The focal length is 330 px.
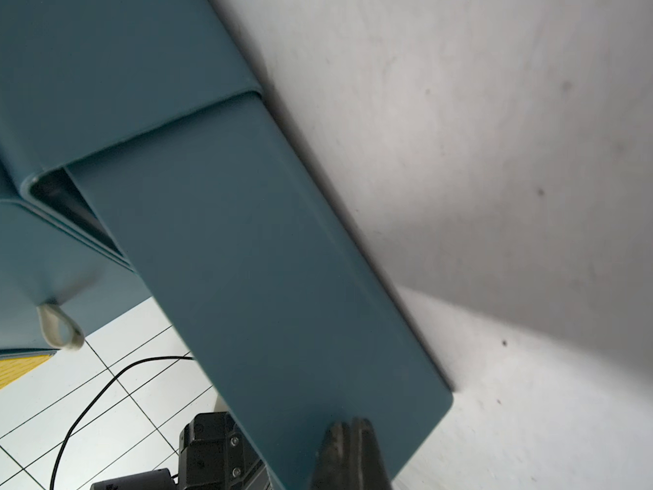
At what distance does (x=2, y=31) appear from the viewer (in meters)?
0.096

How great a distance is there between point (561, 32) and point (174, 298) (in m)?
0.095

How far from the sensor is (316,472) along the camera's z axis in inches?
2.87

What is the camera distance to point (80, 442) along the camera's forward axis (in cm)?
58.8

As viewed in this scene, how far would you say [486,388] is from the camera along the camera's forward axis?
9.7 cm

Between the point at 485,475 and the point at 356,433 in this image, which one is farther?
the point at 485,475

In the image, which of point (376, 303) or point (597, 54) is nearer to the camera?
point (597, 54)

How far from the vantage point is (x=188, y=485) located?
24.3 centimetres

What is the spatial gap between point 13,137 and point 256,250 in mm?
65

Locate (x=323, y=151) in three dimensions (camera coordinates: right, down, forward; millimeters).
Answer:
(-1, -29, 111)

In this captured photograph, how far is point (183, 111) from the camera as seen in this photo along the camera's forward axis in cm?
10.2

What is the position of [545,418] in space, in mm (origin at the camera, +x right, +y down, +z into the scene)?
(56, 41, 79)

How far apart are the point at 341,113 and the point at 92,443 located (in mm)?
739

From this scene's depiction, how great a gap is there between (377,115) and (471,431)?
111mm

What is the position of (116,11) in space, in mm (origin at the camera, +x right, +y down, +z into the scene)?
(-63, -65, 105)

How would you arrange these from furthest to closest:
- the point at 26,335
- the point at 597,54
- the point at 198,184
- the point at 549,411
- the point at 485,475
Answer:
1. the point at 26,335
2. the point at 485,475
3. the point at 198,184
4. the point at 549,411
5. the point at 597,54

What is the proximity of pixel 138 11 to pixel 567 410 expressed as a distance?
0.157 meters

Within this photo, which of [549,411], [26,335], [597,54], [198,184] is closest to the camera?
[597,54]

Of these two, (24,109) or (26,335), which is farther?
(26,335)

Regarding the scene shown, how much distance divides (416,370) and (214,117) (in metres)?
0.099

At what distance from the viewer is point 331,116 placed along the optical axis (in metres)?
0.095

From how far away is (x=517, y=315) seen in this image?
0.231ft

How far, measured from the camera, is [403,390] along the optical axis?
0.103 m
